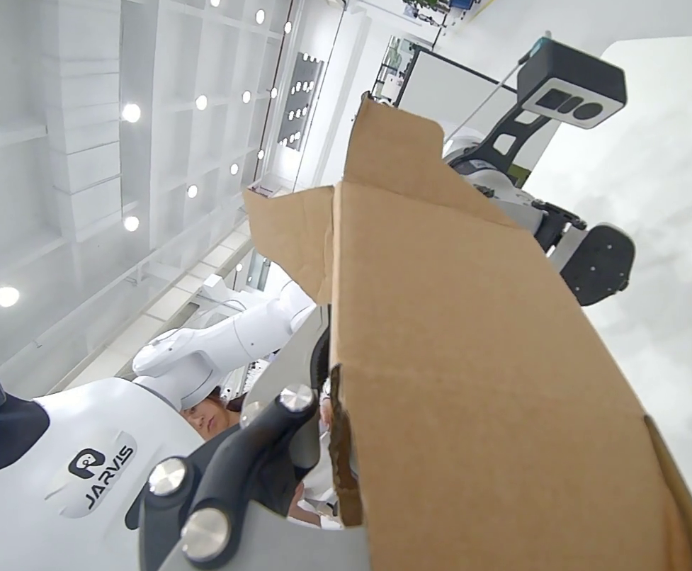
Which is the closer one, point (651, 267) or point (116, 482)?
point (651, 267)

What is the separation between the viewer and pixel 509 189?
26.4 cm

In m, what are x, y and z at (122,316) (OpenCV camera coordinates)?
(-3.445, 0.465, 5.128)

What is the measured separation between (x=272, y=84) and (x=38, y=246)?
15.406ft

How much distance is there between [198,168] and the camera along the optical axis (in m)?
5.660

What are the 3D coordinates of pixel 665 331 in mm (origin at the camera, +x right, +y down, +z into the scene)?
(264, 37, 256)

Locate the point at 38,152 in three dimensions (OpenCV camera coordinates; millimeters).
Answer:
(-3482, -1512, 3684)

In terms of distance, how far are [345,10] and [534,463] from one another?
7.016m

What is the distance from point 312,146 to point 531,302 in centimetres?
648.2

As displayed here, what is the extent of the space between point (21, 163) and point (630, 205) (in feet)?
17.071

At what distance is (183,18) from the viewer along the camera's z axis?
4.238m

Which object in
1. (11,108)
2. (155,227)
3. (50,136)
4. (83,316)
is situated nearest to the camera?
(11,108)

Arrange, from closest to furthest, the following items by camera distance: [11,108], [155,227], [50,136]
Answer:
[11,108] → [50,136] → [155,227]

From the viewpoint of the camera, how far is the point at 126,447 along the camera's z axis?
1.237 feet

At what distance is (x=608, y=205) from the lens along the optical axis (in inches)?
14.35

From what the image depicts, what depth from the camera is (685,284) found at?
0.252m

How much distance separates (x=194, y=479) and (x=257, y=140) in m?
7.428

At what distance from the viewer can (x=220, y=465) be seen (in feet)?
0.212

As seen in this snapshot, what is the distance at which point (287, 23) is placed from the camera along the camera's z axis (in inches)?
233.86

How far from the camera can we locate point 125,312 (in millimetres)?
5188

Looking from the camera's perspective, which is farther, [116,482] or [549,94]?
[116,482]

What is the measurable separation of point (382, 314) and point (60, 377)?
5803mm

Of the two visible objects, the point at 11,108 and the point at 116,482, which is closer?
the point at 116,482
